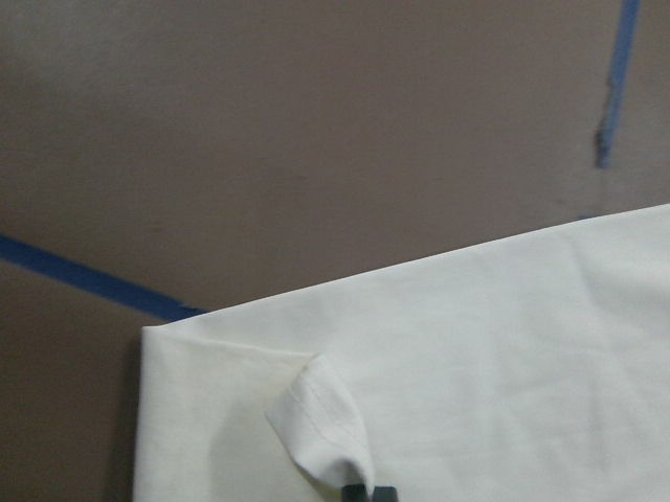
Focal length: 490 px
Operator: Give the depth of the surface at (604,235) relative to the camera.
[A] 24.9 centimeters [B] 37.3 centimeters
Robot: A
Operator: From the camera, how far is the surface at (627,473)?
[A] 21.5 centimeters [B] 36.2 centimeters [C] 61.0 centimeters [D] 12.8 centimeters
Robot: A
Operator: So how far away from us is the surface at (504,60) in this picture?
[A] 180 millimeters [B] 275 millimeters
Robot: B
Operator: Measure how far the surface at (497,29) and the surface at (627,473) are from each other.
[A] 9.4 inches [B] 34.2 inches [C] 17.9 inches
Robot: A
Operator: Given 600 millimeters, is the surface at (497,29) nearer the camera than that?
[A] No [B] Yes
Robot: B
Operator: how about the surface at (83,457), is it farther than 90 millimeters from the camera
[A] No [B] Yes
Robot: B
